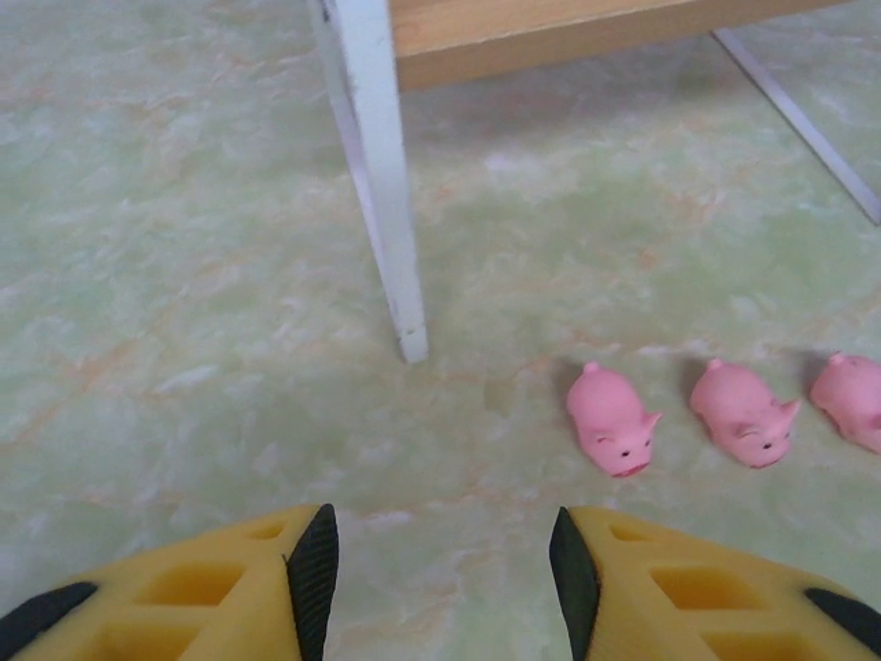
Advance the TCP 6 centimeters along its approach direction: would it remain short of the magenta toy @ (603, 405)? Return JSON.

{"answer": true}

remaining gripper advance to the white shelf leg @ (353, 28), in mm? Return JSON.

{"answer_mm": 70}

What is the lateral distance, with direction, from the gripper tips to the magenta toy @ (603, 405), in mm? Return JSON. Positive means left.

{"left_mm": -67}

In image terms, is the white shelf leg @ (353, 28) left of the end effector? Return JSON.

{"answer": true}

